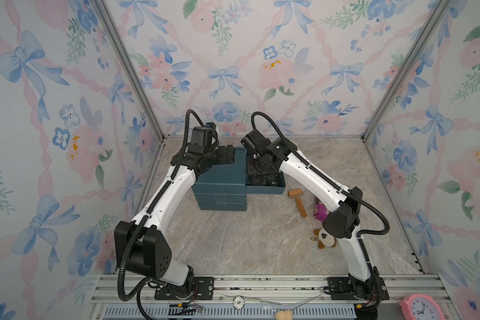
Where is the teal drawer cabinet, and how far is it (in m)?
(222, 187), 0.774 m
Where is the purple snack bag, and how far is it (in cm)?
(321, 212), 88.2 cm
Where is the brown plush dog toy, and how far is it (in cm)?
(325, 239), 84.4 cm
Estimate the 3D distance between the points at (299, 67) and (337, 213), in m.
0.708
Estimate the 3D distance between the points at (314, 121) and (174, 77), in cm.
76.1
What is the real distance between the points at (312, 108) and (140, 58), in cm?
84.6
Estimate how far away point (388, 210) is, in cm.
96.0
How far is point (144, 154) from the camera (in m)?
1.110
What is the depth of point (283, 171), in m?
0.589
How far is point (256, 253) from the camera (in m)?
0.838
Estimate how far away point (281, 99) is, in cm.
109.3
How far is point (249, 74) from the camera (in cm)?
99.4
